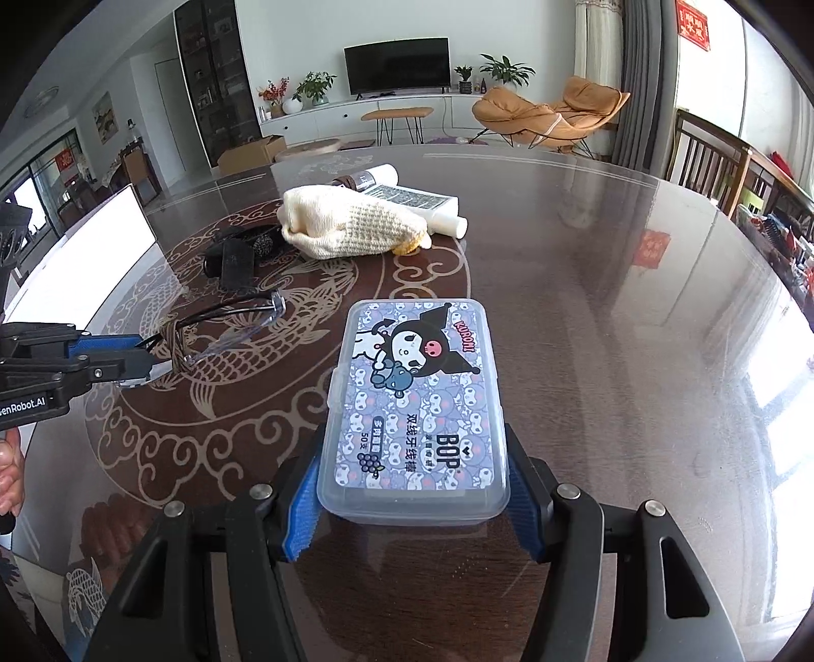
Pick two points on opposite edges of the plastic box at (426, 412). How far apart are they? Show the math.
True span ≈ 5.7 cm
Edge pixels: (328, 414), (502, 411)
Span in pixels = √((502 − 328)² + (414 − 411)²) = 174 px
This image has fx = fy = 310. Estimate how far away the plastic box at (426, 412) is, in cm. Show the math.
Distance = focal length × true span ÷ span in pixels = 310 × 5.7 ÷ 174 = 10.2 cm
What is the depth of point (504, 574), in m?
0.093
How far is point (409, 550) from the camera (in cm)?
10.3
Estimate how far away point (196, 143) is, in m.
2.824
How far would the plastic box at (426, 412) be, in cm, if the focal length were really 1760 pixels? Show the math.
Distance = focal length × true span ÷ span in pixels = 1760 × 5.7 ÷ 174 = 57.7 cm
